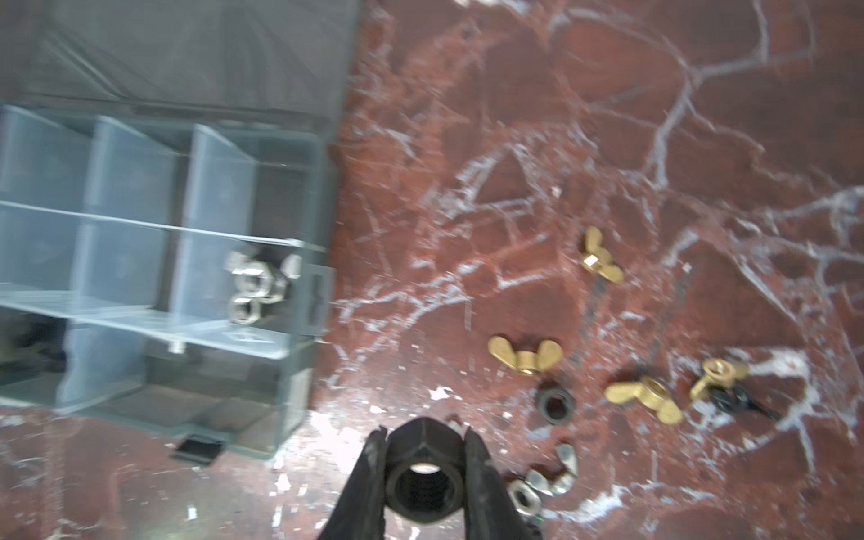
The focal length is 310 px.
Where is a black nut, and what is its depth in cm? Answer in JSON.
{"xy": [556, 403], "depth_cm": 21.4}
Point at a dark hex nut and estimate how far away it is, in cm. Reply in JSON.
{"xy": [424, 484], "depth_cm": 9.3}
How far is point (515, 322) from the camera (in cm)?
22.6
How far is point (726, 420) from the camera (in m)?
0.209
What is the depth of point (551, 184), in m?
0.226
